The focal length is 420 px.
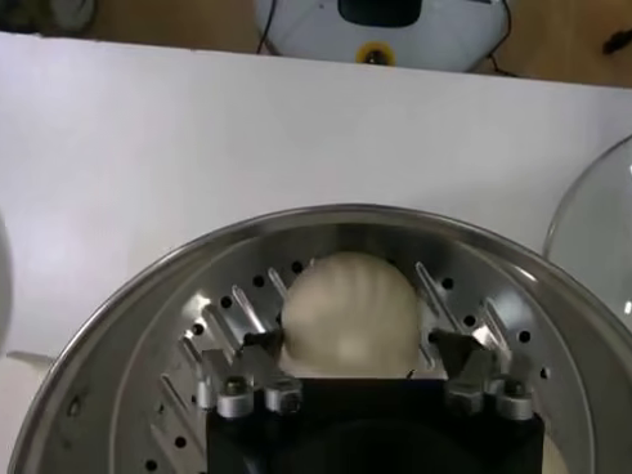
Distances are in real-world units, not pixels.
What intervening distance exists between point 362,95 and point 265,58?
95 mm

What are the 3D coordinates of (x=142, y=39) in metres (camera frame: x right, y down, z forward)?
(-0.441, -0.502, 1.095)

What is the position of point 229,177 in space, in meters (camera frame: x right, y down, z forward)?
(-0.078, -0.055, 0.392)

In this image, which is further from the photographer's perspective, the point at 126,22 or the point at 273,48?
the point at 126,22

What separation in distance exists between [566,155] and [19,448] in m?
0.428

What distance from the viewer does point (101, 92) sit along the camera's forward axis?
0.397 meters

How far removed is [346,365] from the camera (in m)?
0.194

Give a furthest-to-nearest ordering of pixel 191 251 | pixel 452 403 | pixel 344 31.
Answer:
1. pixel 344 31
2. pixel 191 251
3. pixel 452 403

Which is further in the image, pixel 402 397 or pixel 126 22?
pixel 126 22

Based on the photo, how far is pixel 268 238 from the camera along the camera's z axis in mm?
240

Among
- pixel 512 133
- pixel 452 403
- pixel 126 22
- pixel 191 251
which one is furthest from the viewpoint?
pixel 126 22

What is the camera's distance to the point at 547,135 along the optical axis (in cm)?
37.1

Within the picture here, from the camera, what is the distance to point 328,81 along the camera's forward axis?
384mm

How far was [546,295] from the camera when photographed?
21.9 cm

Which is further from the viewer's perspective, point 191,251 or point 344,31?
point 344,31

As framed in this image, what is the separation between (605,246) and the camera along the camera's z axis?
36.8 centimetres

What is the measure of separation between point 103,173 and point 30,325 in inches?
6.28

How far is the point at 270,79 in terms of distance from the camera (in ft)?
1.271

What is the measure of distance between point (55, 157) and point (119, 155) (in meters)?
0.059

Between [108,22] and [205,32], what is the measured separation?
249mm

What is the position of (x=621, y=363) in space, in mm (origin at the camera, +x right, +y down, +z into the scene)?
(132, 55, 173)

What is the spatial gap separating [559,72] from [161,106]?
1068 millimetres

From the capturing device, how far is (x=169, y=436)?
253mm
